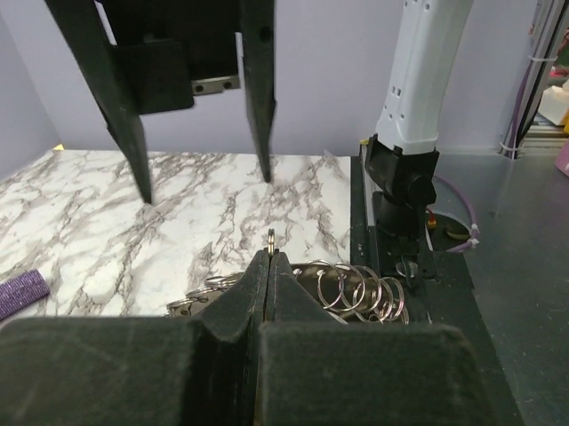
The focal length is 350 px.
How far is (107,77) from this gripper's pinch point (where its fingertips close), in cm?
13.3

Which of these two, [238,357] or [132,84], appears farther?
[132,84]

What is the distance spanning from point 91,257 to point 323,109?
1.693 ft

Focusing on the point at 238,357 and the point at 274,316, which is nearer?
the point at 238,357

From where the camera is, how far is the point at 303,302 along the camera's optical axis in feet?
0.299

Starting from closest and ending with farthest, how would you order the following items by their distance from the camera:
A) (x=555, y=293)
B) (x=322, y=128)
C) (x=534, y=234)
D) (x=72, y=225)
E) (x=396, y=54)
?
(x=396, y=54) < (x=555, y=293) < (x=534, y=234) < (x=72, y=225) < (x=322, y=128)

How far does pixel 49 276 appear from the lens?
0.483m

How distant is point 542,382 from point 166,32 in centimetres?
43.8

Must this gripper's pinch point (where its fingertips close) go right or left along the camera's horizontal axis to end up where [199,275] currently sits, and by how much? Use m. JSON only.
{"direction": "left", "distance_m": 0.112}

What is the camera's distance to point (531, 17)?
1.916ft

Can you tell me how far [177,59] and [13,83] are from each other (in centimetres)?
75.9

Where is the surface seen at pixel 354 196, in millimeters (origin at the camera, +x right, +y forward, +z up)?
(118, 610, 36)

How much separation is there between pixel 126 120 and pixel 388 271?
0.364m

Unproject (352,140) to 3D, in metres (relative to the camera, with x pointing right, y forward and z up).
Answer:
(0.145, 0.767, 0.169)

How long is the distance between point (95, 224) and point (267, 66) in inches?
19.55

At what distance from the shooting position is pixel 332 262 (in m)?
0.482

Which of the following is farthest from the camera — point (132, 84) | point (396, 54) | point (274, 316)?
point (396, 54)

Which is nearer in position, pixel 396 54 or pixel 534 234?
pixel 396 54

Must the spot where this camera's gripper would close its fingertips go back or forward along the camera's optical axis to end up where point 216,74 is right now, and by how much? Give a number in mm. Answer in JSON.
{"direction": "forward", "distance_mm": 85}

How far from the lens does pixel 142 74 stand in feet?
0.709

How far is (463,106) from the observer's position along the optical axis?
0.685 m

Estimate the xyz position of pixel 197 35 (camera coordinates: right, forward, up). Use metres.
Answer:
(-0.054, 0.208, 0.110)

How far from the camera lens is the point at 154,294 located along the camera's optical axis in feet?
1.472

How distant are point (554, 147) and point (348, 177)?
45.3 cm

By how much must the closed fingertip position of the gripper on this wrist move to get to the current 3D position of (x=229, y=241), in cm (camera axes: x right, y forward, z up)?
(-8.0, 37.8, -1.8)

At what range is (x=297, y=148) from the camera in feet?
2.603

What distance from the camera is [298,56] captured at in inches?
26.68
